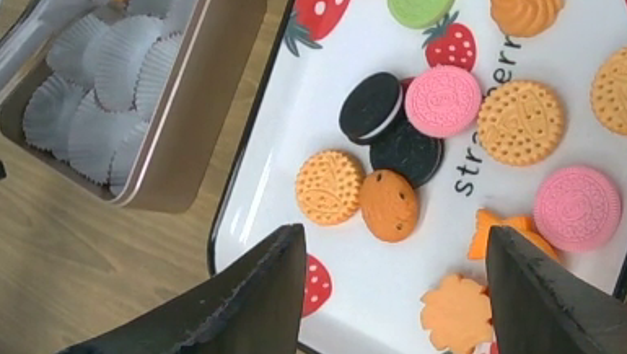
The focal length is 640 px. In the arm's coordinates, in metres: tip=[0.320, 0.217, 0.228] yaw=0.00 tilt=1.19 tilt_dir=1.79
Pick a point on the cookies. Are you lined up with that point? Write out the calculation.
Cookies: pixel (445, 100)
Spot straight below the gripper: (588, 289)
Error right in the picture ≈ -0.068 m
Error up in the picture ≈ 0.108 m
Picture right, in the arm's axes = (cos(yaw), sin(yaw)) = (cos(0.00), sin(0.00)) = (1.000, 0.000)
Picture up, in the arm's axes = (-sin(yaw), cos(yaw)) = (0.000, 1.000)
Move = error right × picture right + error up × picture up = -0.068 × (1.000, 0.000) + 0.108 × (0.000, 1.000) = (-0.068, 0.108) m
Target = tip + move = (0.320, 0.217) + (-0.068, 0.108) = (0.252, 0.325) m
Distance to move = √((-0.068)² + 0.108²) = 0.128 m
Lined up (within 0.02 m)? 0.128 ≥ 0.02, so no
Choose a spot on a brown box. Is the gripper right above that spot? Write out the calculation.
Brown box: pixel (201, 77)
Spot straight below the gripper: (588, 289)
Error right in the picture ≈ -0.239 m
Error up in the picture ≈ 0.149 m
Picture right, in the arm's axes = (cos(yaw), sin(yaw)) = (cos(0.00), sin(0.00)) = (1.000, 0.000)
Picture up, in the arm's axes = (-sin(yaw), cos(yaw)) = (0.000, 1.000)
Move = error right × picture right + error up × picture up = -0.239 × (1.000, 0.000) + 0.149 × (0.000, 1.000) = (-0.239, 0.149) m
Target = tip + move = (0.320, 0.217) + (-0.239, 0.149) = (0.081, 0.366) m
Distance to move = √((-0.239)² + 0.149²) = 0.282 m
Lined up (within 0.02 m)? 0.282 ≥ 0.02, so no
